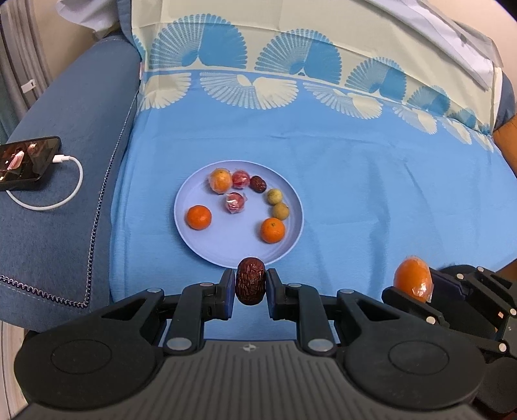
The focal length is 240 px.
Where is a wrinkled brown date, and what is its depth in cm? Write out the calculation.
Pixel: (250, 279)
Opposite edges: (250, 257), (250, 305)
Span in the image = 305 - 257 = 48 px
Physical span ~ 2.8 cm
Distance = focal length * physical span / span in the image = 240 * 2.8 / 48 = 14.0 cm
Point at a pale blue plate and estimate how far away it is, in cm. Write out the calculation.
Pixel: (230, 239)
Opposite edges: (174, 220), (301, 206)
Span in the image = sqrt((301 - 174)**2 + (220 - 206)**2) = 128 px
Physical span ~ 19.9 cm
Distance = focal length * physical span / span in the image = 240 * 19.9 / 128 = 37.3 cm
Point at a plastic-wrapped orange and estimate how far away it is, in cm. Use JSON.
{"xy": [412, 279], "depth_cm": 14.8}
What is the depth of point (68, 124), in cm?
26.0
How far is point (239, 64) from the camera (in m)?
0.574
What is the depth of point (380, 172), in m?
0.489
